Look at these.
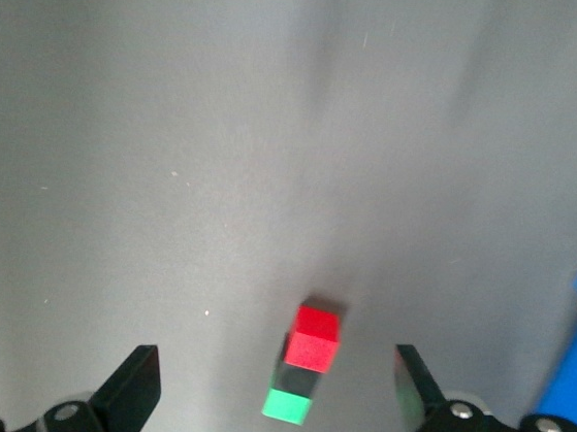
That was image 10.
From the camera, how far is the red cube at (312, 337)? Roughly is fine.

about 303 mm

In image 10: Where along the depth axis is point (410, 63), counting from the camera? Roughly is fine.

about 257 mm

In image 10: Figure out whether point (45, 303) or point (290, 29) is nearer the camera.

point (290, 29)

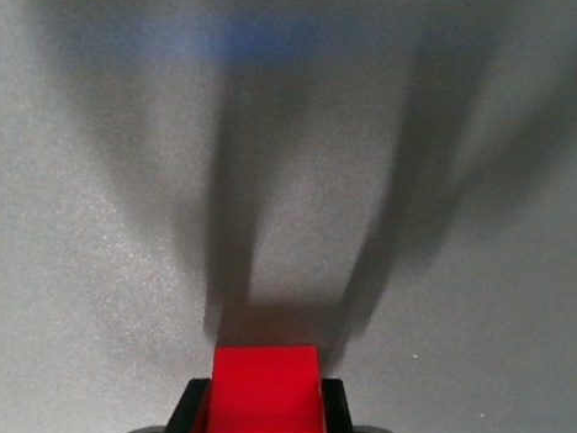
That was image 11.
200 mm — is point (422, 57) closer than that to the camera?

yes

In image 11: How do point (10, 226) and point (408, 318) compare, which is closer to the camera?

point (10, 226)

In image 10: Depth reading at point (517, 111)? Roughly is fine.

about 264 mm

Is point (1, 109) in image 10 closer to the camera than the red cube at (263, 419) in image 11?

no

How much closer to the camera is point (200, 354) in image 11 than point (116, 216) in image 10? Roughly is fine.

156 mm

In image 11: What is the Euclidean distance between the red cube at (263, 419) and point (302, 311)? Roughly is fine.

about 35 mm

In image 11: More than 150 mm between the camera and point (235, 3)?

no

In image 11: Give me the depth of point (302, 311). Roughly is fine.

about 152 mm

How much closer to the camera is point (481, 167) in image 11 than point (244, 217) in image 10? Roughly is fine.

186 mm

